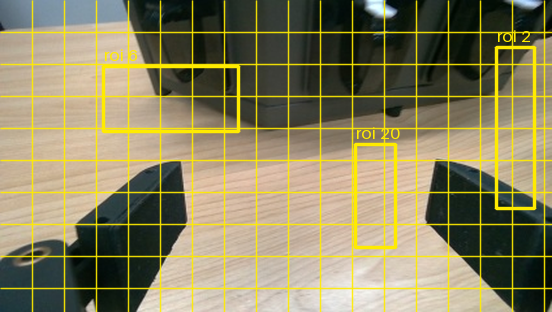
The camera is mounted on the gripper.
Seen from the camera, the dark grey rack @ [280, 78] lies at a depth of 23.7 cm.
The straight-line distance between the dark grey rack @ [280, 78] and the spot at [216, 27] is 6.3 cm.
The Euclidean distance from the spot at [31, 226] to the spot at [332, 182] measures 21.6 cm.
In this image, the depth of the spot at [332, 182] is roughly 22.6 cm.
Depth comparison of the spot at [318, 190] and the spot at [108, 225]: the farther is the spot at [318, 190].
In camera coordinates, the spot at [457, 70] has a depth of 25.9 cm.
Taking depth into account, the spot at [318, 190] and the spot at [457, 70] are 17.5 cm apart.
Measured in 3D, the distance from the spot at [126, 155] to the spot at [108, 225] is 20.8 cm.
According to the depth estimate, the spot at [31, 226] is 19.1 cm from the camera.
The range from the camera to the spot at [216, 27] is 21.6 cm.
